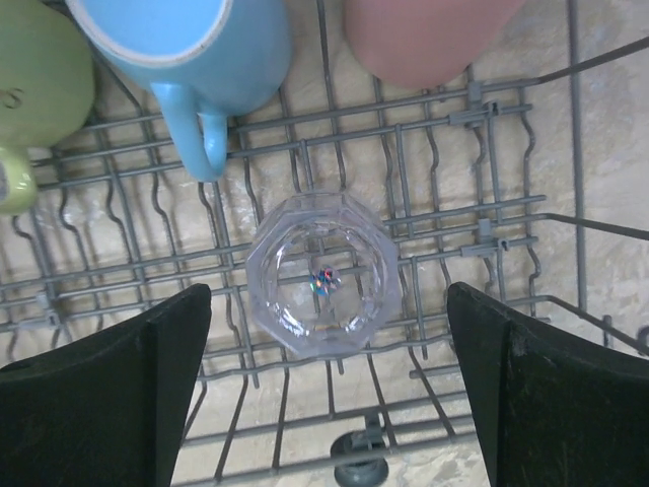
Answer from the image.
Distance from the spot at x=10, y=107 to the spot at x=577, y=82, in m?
About 0.316 m
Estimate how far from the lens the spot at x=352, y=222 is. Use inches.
About 6.4 in
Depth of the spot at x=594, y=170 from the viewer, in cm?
About 26.4 cm
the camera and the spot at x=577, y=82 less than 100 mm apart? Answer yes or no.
No
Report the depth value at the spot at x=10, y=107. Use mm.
About 181 mm
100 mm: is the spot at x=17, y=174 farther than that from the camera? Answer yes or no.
Yes
